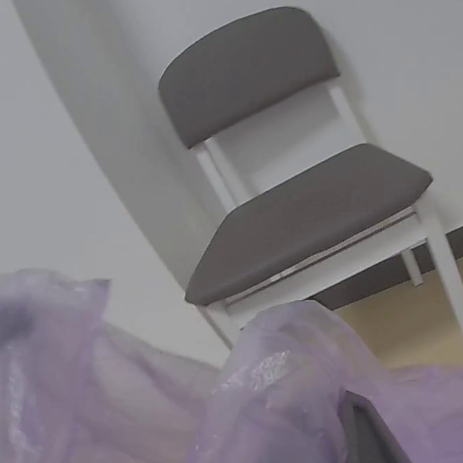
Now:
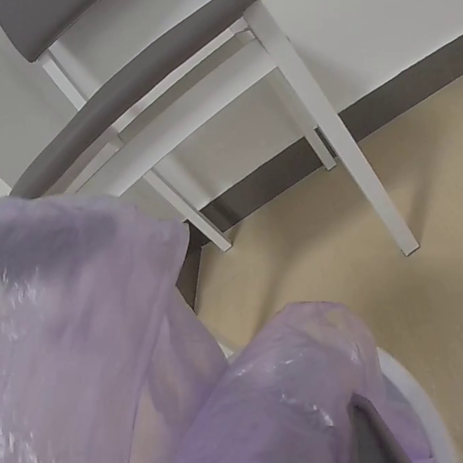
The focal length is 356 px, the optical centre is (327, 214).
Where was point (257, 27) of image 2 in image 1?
[420, 204]
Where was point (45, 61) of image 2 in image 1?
[200, 151]
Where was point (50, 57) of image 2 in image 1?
[204, 149]
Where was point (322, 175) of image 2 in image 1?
[408, 290]
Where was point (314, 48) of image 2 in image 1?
hidden
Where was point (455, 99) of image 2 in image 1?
out of view
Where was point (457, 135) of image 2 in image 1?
out of view
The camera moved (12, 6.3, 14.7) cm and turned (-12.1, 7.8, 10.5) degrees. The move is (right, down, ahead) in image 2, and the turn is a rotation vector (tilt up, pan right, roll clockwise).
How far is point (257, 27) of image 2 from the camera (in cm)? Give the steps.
In image 1: (420, 204)
Lens distortion: too large to triangulate
Depth by eye ≈ 33.6 cm
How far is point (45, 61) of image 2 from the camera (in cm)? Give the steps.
In image 1: (200, 151)
Lens distortion: too large to triangulate
Depth by eye ≈ 54.4 cm
